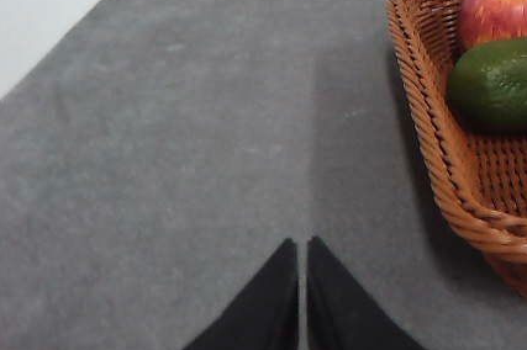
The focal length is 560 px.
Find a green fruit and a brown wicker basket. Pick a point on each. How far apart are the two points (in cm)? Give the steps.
Green fruit: pixel (514, 85), depth ≈ 31.7 cm
Brown wicker basket: pixel (489, 180), depth ≈ 31.2 cm
Difference in the image plane ≈ 5.5 cm
Depth difference = 31.7 - 31.2 = 0.5 cm
Straight-line distance = √(difference in the image plane² + depth difference²) = √(5.5² + 0.5²) = 5.5 cm
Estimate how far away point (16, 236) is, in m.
0.33
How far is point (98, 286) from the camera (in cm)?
28.5
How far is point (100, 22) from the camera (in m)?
0.63
